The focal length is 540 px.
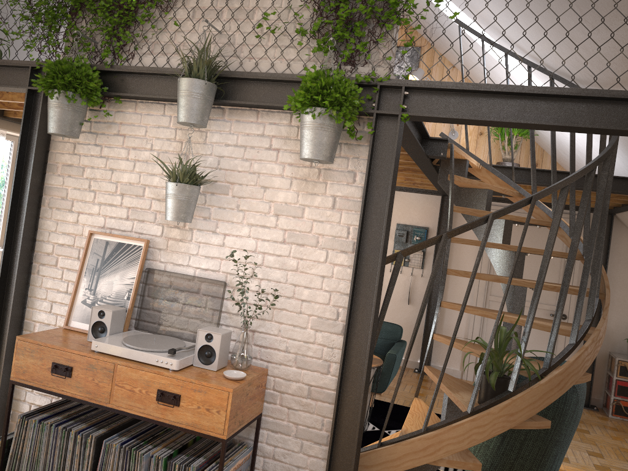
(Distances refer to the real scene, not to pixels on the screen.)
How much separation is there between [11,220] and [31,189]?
0.80 feet

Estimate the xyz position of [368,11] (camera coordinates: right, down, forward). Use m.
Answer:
(0.28, -1.01, 2.75)

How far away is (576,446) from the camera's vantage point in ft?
16.9

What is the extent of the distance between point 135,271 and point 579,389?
311 centimetres

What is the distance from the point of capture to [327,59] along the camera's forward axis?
2.85 metres

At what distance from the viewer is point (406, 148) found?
369cm

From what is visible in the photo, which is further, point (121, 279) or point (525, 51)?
point (525, 51)

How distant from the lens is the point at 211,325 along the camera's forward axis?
9.82 ft

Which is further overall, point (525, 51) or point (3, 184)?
point (3, 184)

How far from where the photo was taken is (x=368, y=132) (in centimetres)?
273

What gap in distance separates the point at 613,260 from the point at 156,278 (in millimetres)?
5802

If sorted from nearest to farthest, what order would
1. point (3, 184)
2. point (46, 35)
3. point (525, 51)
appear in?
point (46, 35) < point (525, 51) < point (3, 184)

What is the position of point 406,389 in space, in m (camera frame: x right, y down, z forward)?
(1.06, 2.04, 6.26)

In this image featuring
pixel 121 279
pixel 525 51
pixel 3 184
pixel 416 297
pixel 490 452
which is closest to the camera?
pixel 121 279

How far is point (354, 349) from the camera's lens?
8.99ft

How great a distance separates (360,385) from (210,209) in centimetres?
125

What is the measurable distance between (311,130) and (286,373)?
1.28m

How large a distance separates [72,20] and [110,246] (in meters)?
1.47

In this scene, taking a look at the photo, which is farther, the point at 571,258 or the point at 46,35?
the point at 46,35

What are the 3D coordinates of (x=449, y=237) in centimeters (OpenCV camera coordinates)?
(71, 13, 286)

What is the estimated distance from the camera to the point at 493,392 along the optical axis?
297 cm

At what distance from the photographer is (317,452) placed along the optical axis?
281cm

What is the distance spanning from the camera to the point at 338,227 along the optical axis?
2.84 m
